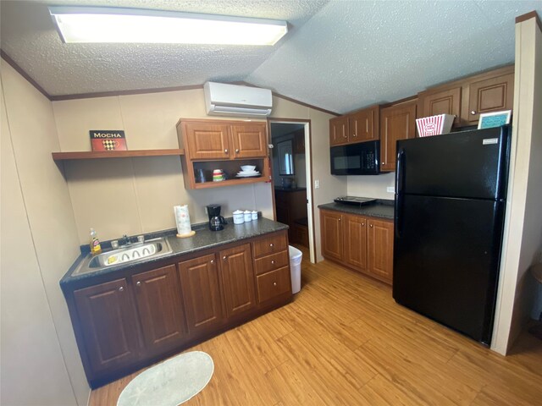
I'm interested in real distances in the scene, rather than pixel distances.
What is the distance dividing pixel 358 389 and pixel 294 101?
2936 millimetres

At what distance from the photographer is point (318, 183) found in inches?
126

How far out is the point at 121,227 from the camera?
2.05 m

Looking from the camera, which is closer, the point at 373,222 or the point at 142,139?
the point at 142,139

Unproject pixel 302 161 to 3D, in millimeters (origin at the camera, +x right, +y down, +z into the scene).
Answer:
(580, -750, 3982)

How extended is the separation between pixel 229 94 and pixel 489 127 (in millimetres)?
2162

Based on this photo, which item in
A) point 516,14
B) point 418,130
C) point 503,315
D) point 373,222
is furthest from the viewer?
point 373,222

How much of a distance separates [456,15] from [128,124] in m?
2.59

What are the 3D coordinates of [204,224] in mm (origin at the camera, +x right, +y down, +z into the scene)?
(-740, 241, 2430)

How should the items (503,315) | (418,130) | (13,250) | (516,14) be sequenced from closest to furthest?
(13,250) → (516,14) → (503,315) → (418,130)

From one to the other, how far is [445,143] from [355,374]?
1.86 meters

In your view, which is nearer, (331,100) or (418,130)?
(418,130)

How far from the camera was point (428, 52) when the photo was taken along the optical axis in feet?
5.56

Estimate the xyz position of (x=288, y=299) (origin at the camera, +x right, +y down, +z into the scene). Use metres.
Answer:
(0.19, 1.07, 2.42)

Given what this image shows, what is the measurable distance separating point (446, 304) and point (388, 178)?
1611 millimetres

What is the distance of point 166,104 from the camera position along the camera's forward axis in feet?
7.06

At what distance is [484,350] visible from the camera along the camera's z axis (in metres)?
1.69

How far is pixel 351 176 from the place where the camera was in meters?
3.43

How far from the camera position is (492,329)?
5.47ft

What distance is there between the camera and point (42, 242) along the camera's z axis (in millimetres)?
1290

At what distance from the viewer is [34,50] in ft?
4.02

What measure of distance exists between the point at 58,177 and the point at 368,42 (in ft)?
8.46
